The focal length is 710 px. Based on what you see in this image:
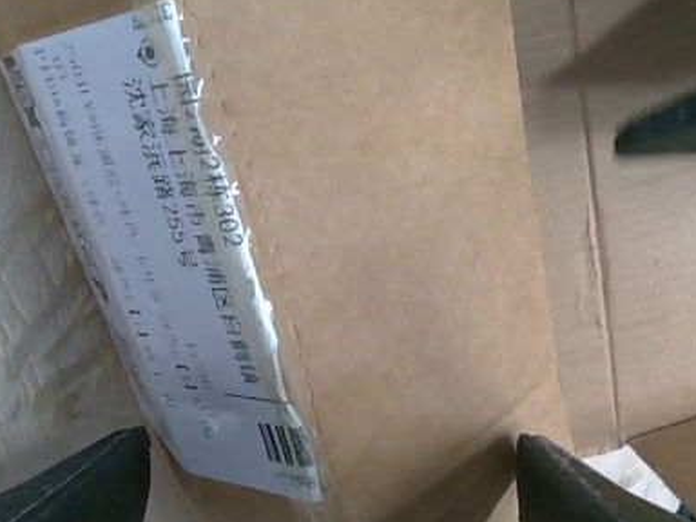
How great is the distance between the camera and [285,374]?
0.107 m

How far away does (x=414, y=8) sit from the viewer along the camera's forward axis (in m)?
0.118

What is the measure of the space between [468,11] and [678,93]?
91 millimetres

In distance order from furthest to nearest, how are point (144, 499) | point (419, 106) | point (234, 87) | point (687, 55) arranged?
point (687, 55) > point (144, 499) > point (419, 106) > point (234, 87)

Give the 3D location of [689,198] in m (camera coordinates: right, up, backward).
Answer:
(0.093, 0.017, -0.191)

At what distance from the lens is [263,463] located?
0.386ft

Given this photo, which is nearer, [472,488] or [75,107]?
[75,107]

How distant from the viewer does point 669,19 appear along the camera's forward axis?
18.3 centimetres

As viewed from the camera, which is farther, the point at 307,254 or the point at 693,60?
the point at 693,60

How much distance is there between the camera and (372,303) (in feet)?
0.383

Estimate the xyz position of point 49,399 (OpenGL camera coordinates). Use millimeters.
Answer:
(-63, -30, -150)

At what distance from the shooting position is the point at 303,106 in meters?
0.105

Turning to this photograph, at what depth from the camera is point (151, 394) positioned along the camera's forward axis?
0.130 m

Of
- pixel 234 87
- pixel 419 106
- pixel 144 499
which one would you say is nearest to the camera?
pixel 234 87

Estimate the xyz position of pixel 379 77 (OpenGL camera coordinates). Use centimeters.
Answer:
(0.5, 2.9, -11.4)

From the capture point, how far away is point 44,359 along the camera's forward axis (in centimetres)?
14.9

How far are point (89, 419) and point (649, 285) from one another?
0.486 feet

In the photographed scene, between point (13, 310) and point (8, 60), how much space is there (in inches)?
2.00

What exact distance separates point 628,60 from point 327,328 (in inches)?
4.78

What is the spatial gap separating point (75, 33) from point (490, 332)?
0.086 meters

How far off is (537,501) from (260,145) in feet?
0.255

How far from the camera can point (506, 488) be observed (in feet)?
0.473
